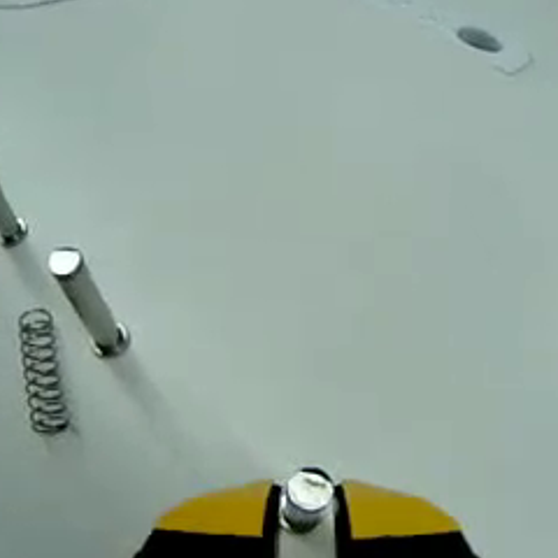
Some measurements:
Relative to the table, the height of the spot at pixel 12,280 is 0 millimetres.
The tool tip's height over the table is 43 millimetres.
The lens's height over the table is 180 millimetres.
